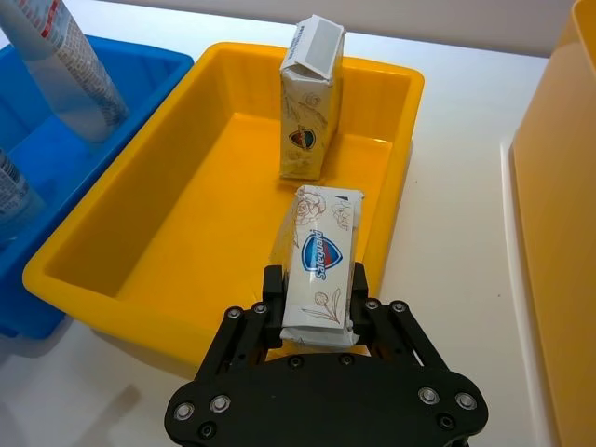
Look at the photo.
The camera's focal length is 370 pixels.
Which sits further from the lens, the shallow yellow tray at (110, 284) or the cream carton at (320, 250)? The shallow yellow tray
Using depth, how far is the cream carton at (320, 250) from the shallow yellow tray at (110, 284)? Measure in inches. 6.5 in
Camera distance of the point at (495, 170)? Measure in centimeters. 31.4 cm
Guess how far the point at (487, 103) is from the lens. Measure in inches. 14.2 in
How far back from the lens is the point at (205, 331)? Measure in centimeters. 18.7 cm
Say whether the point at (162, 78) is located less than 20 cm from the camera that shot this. No
